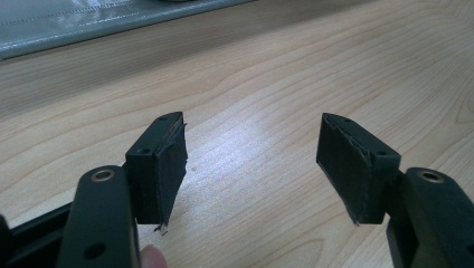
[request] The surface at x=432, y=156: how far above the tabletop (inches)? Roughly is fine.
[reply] Approx. 0 inches.
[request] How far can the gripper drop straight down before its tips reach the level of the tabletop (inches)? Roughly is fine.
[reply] Approx. 2 inches.
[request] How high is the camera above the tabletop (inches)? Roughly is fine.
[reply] Approx. 6 inches.
